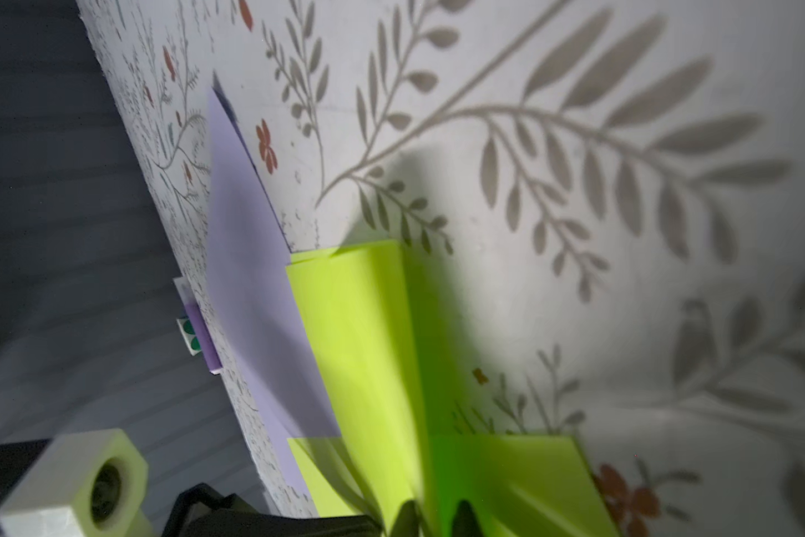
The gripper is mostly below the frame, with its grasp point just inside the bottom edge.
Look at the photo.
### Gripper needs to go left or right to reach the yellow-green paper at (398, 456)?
Left.

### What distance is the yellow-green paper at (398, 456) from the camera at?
Roughly 10.6 cm.

